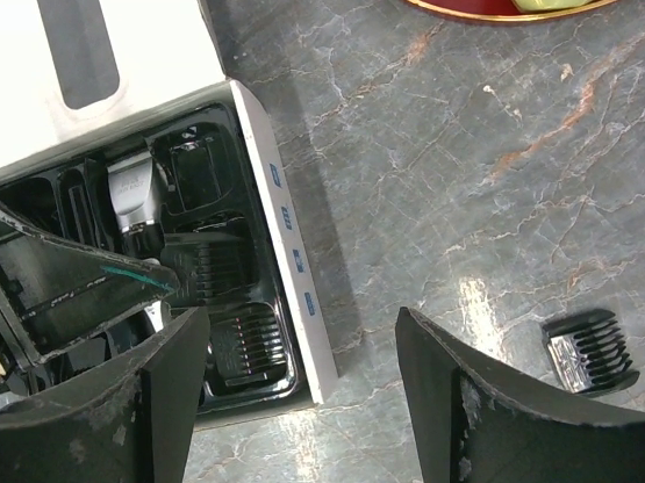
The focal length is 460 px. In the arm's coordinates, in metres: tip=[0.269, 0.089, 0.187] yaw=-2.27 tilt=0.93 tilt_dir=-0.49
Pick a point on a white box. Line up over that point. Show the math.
White box: at (4, 109)
Spot straight below the gripper: (370, 294)
Gap right in the picture ~ -0.246 m
Gap up in the picture ~ 0.131 m
Picture right, in the arm's axes = (cos(yaw), sin(yaw)) = (cos(-2.27), sin(-2.27)) = (-0.644, -0.765)
Picture up, in the arm's axes = (-sin(yaw), cos(yaw)) = (0.765, -0.644)
Move = gap right * picture right + gap up * picture up = -0.246 * (-0.644, -0.765) + 0.131 * (0.765, -0.644) = (0.259, 0.104) m
New position = tip + move = (0.269, 0.089) + (0.259, 0.104) = (0.528, 0.193) m
Distance to move = sqrt(0.259**2 + 0.104**2) = 0.279 m
Lined up already (within 0.02 m)? 0.279 >= 0.02, so no
